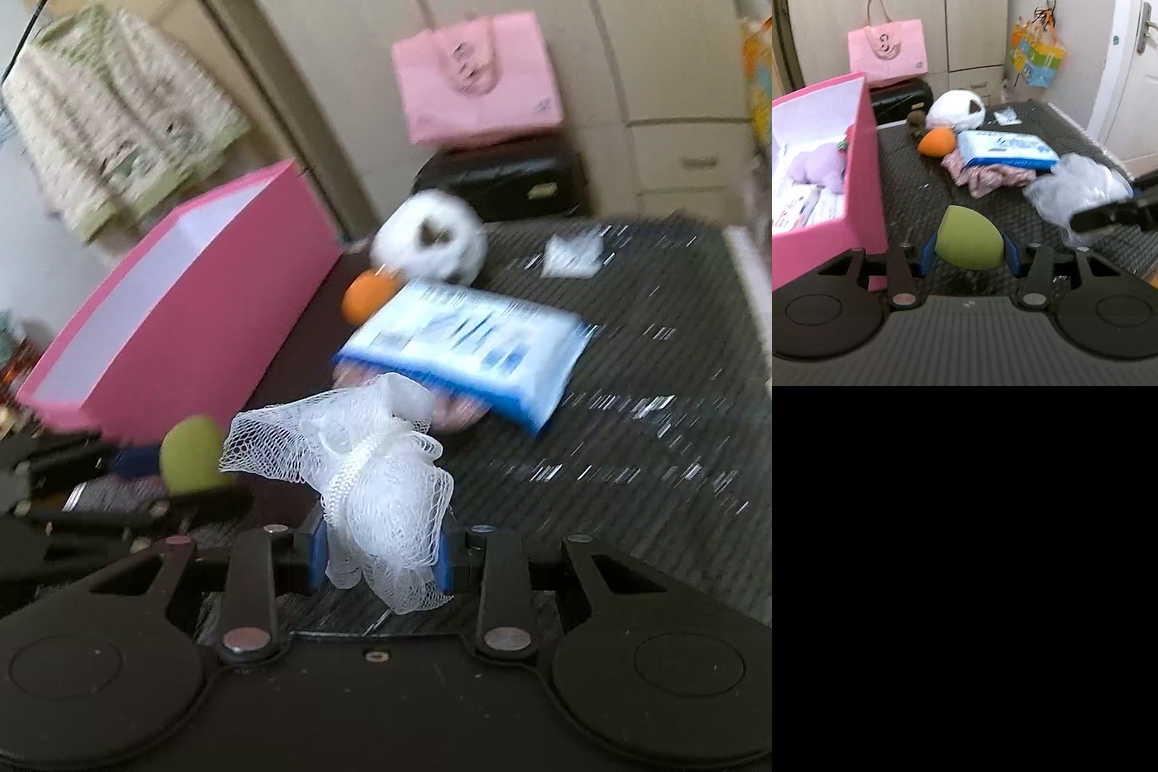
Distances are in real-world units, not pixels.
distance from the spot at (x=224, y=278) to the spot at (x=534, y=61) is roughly 746 mm
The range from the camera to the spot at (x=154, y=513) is 157 mm.
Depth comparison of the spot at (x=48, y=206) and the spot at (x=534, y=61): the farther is the spot at (x=48, y=206).
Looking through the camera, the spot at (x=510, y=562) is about 76 mm away.
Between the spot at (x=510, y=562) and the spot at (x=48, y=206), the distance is 1730 mm.
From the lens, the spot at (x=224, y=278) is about 303 mm away.
